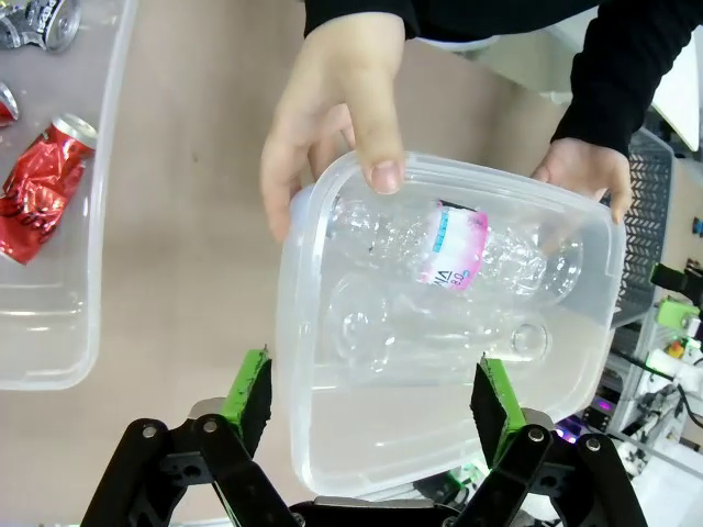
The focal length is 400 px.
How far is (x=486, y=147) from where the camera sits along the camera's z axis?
47.4 cm

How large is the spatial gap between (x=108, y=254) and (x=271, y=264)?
0.16 meters

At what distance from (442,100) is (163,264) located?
0.35m

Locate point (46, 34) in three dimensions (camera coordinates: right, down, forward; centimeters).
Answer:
(-26.3, -20.2, 22.4)

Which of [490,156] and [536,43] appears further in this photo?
[536,43]

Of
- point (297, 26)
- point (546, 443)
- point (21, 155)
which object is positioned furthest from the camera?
point (297, 26)

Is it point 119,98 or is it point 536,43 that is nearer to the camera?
point 119,98

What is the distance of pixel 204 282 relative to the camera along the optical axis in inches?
14.12

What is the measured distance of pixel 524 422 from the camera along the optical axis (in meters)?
0.11

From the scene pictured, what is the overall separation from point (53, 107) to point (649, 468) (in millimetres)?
2097

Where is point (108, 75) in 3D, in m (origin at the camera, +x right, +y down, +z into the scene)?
(-0.214, -0.171, 0.275)

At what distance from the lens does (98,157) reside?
0.951 feet

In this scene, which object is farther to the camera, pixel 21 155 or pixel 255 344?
pixel 255 344

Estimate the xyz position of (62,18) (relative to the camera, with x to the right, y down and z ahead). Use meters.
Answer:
(-0.255, -0.221, 0.230)

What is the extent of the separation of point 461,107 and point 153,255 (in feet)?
1.25

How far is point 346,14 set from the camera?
0.19 metres

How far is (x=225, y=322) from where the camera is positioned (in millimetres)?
375

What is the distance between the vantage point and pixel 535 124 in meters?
0.51

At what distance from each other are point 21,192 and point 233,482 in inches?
12.21

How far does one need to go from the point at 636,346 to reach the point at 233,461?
1.75 m

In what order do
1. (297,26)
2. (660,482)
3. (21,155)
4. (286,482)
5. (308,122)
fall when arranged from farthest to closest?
(660,482)
(286,482)
(297,26)
(21,155)
(308,122)

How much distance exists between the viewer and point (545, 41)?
149.2cm

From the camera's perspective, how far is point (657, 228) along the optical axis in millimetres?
577
